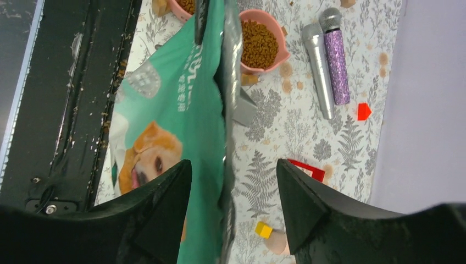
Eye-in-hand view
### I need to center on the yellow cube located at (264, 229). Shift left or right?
right

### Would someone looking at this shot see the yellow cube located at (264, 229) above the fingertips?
no

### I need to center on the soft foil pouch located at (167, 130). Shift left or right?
left

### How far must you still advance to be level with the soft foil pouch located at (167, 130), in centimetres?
4

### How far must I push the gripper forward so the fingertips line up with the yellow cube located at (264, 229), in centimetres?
10

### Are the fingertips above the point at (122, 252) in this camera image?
yes

